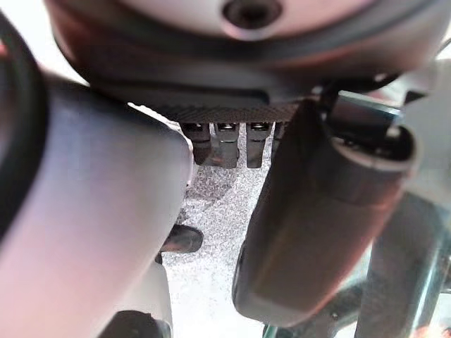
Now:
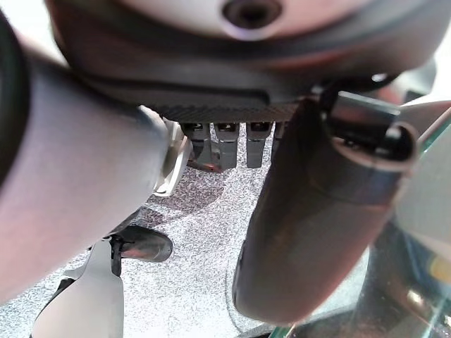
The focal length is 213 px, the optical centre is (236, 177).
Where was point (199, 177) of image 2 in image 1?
[214, 172]
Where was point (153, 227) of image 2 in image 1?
[182, 223]
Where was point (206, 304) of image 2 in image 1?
hidden
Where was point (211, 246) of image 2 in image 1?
[235, 233]
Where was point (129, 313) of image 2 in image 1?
[174, 300]
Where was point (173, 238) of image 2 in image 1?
[201, 230]
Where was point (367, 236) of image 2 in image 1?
on the gripper
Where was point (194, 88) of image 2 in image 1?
on the gripper
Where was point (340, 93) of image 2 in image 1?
on the gripper
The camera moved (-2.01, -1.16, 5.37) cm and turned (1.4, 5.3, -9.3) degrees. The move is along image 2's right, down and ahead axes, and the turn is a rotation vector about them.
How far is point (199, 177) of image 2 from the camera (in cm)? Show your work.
Match in image 1: (214, 172)
Lens distortion: small
Without the rotation = (214, 172) rotated by (-1.4, -5.3, 9.3) degrees = (195, 172)
Parallax in y = 172 − 177 = -5 px, too small to triangulate
Depth by eye ≈ 52.8 cm
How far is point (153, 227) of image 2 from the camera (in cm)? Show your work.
Match in image 1: (182, 223)
Lens distortion: small
Without the rotation = (182, 223) rotated by (-1.4, -5.3, 9.3) degrees = (153, 219)
Parallax in y = 219 − 227 = -8 px, too small to triangulate
Depth by eye ≈ 53.4 cm
